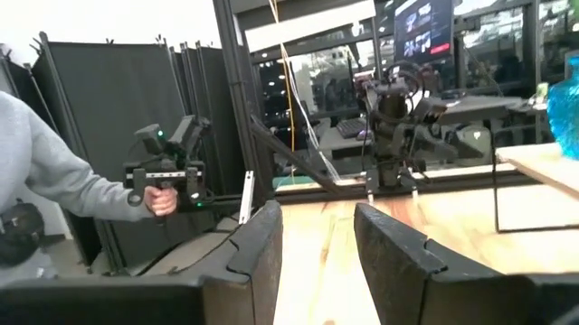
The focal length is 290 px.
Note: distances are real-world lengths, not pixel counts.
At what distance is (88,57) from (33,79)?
0.576 m

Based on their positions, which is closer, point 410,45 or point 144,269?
point 410,45

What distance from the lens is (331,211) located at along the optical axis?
2.360 feet

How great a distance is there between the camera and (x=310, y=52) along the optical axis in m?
3.874

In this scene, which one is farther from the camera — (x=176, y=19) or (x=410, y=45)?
(x=176, y=19)

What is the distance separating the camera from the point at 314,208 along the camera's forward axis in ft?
2.470

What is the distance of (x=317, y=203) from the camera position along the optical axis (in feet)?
2.605

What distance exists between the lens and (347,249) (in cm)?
53.1

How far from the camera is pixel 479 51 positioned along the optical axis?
3.550 metres

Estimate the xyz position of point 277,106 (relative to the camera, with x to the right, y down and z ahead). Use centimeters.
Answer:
(-22.7, -78.4, 399.9)

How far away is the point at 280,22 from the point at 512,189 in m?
3.716

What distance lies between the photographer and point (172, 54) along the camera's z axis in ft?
9.076

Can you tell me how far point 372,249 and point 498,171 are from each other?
79.3 cm

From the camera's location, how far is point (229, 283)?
0.046 m

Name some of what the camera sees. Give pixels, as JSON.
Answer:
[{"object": "person", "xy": [54, 181]}]

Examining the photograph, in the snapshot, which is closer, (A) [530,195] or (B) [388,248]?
(B) [388,248]

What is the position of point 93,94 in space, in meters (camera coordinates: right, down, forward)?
(-1.513, -0.522, 2.177)

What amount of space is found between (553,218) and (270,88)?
146.62 inches
